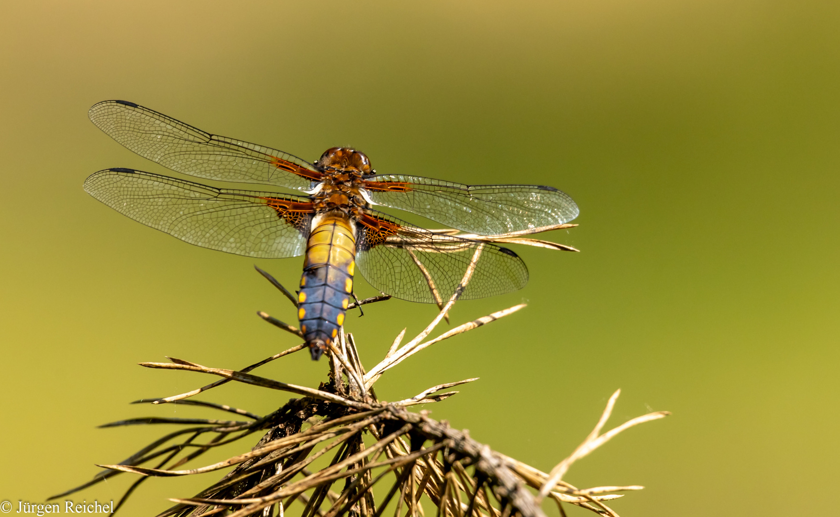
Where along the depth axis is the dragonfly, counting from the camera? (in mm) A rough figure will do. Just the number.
87

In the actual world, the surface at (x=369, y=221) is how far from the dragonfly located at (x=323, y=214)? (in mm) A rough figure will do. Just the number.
7

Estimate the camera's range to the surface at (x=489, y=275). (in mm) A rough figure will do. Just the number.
83

